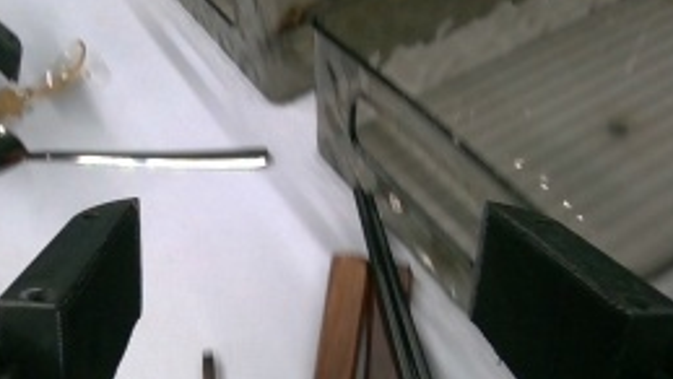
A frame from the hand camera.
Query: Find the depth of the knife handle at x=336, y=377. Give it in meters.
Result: 0.202 m.
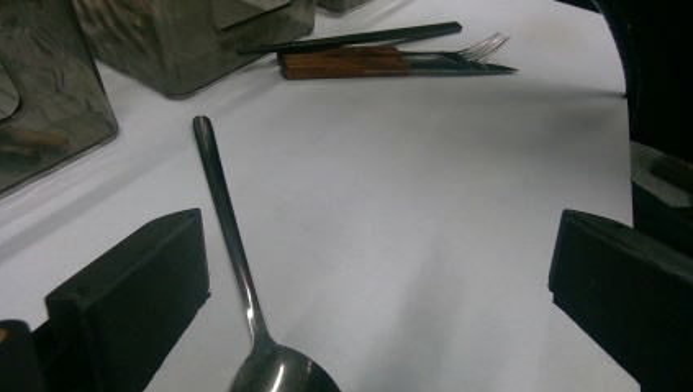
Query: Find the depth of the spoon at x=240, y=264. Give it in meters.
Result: 0.149 m.
